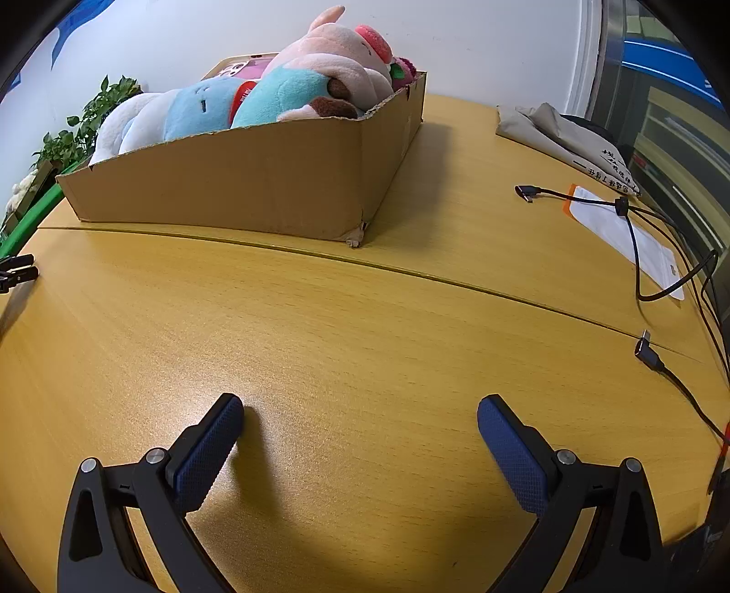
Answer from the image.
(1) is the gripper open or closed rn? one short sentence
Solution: The gripper is open.
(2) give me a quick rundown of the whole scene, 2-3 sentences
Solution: A yellowish wood-look tabletop fills most of the view, with a cardboard box of plush toys at the back. On the right there are black cables, a white packet with an orange edge and a folded grey cloth item. A green leafy plant is visible at the far left, and two gripper fingers reach in from the bottom.
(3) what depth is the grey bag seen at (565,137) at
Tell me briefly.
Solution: Its depth is about 33.0 centimetres.
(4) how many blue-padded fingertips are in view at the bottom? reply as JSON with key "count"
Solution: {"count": 2}
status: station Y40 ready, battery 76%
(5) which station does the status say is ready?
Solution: Station Y40
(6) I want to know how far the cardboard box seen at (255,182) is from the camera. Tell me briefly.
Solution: I'd estimate 14.9 centimetres.
